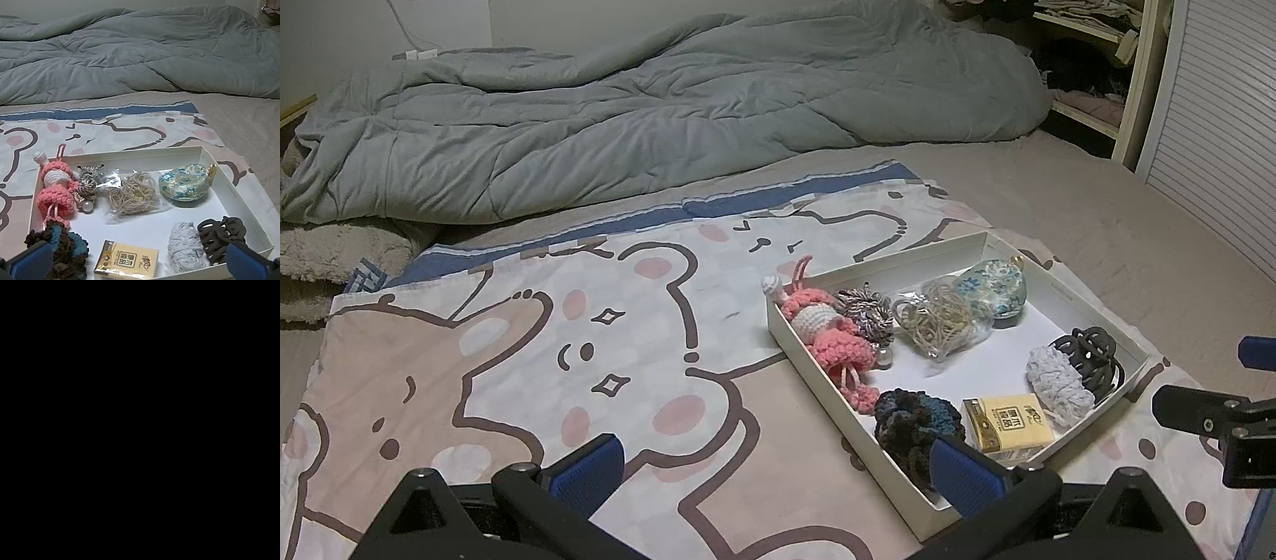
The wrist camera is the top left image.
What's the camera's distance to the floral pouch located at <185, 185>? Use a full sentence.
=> The depth of the floral pouch located at <185, 185> is 0.447 metres.
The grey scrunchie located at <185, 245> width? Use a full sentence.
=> The grey scrunchie located at <185, 245> is approximately 0.046 metres in width.
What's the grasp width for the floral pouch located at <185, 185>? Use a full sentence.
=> The estimated width of the floral pouch located at <185, 185> is 0.090 metres.
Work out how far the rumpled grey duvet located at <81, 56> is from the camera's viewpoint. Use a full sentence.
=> The rumpled grey duvet located at <81, 56> lies at roughly 0.889 metres from the camera.
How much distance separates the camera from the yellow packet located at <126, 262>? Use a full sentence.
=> The yellow packet located at <126, 262> sits 0.325 metres from the camera.
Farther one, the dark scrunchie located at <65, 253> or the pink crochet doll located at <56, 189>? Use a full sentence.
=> Of the dark scrunchie located at <65, 253> and the pink crochet doll located at <56, 189>, the more distant from the viewpoint is the pink crochet doll.
